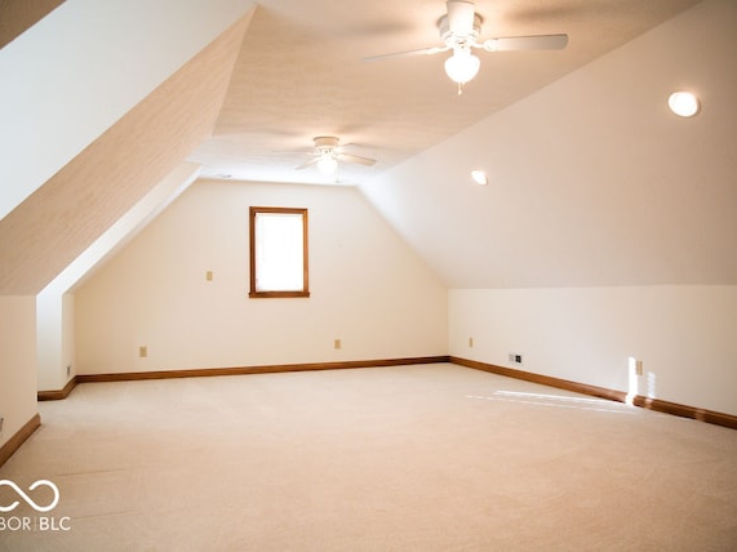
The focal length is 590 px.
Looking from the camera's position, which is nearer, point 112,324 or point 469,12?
point 469,12

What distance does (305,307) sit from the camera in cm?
751

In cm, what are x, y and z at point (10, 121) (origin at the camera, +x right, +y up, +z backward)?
(-133, 58, -220)

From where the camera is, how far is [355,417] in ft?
15.2

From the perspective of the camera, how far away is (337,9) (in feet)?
9.47

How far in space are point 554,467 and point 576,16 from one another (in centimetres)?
238

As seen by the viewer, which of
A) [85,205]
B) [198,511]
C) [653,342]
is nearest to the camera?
[198,511]

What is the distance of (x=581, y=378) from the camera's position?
219 inches

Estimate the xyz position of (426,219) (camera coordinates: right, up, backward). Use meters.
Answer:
(0.67, 0.65, -6.88)

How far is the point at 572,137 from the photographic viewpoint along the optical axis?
4148mm

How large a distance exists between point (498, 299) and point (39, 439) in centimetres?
482

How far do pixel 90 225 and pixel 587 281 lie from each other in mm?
4131

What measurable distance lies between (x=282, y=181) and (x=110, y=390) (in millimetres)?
3074

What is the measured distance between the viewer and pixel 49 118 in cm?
231

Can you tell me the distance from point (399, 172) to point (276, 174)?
1.45m

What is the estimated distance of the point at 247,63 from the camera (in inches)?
138

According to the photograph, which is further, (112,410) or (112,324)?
(112,324)

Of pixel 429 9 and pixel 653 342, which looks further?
pixel 653 342

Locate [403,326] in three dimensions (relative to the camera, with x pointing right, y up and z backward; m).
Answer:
(0.46, -0.68, -7.91)

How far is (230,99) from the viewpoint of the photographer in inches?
162

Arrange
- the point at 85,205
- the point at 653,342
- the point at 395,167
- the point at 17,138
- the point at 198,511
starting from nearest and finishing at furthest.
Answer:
the point at 17,138 < the point at 198,511 < the point at 85,205 < the point at 653,342 < the point at 395,167

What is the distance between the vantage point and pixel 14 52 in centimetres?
222

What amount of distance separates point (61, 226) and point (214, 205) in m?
4.06
